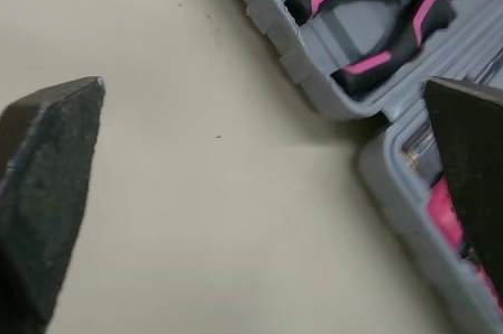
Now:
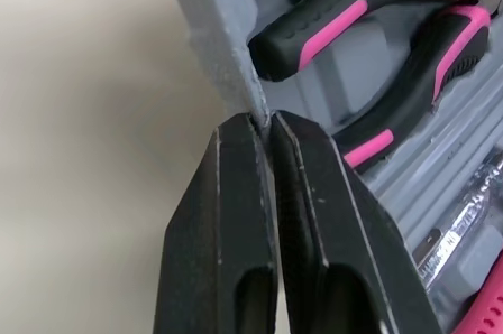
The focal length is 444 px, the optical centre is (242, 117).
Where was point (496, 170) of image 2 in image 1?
hidden
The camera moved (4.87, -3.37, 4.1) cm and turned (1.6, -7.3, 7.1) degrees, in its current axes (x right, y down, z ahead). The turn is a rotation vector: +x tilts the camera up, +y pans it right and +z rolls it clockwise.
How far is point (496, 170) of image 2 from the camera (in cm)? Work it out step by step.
Match in image 1: hidden, so can't triangulate
Depth by eye ~ 15.8 cm
